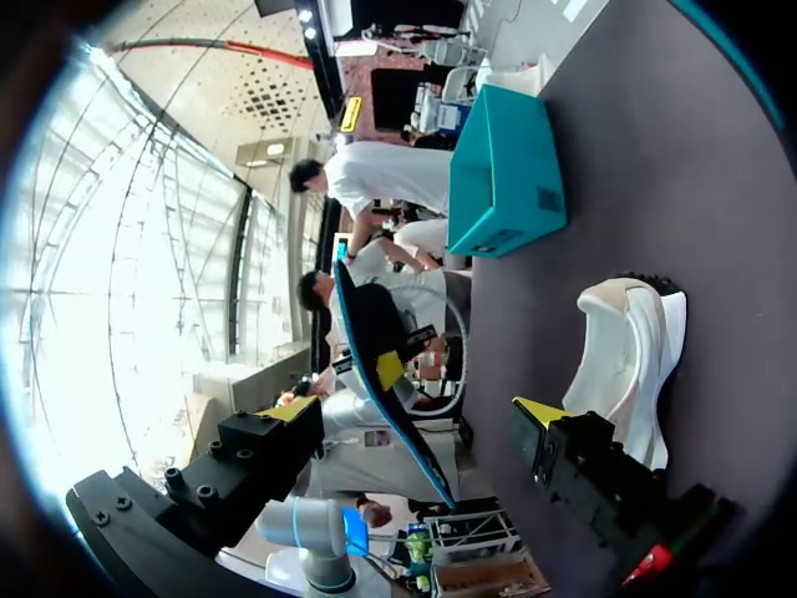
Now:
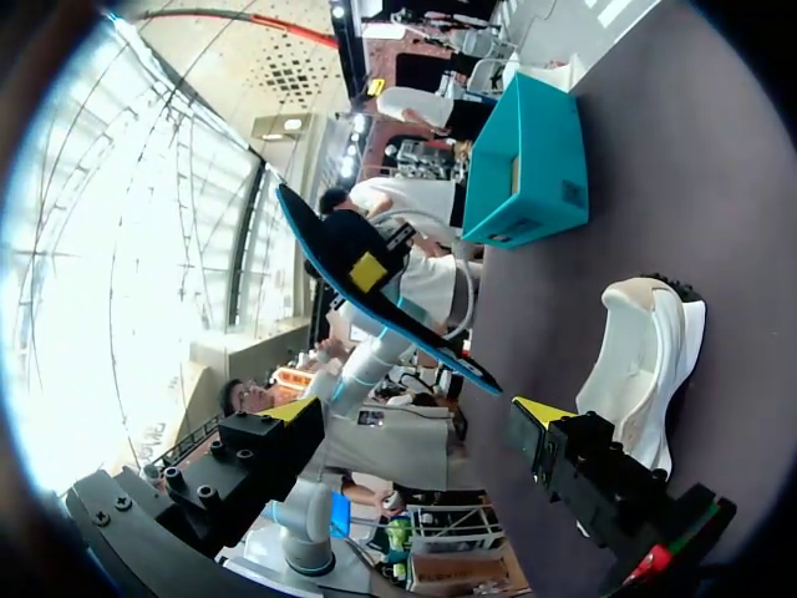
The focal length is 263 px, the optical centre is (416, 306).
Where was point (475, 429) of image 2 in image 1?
[480, 437]
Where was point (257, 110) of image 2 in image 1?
[239, 137]
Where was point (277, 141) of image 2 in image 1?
[261, 167]
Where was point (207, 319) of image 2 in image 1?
[207, 350]
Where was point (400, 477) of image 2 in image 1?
[413, 492]
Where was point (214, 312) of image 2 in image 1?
[214, 342]
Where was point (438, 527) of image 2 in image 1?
[458, 536]
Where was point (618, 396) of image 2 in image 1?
[606, 394]
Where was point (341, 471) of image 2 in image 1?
[357, 494]
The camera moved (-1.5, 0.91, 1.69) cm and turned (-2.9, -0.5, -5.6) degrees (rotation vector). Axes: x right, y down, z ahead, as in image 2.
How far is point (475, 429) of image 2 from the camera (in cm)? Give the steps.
Match in image 1: (480, 437)
Lens distortion: too large to triangulate
Estimated depth ≈ 74.2 cm
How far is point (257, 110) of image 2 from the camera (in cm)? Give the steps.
Match in image 1: (239, 137)
Lens distortion: too large to triangulate
Estimated depth ≈ 396.3 cm
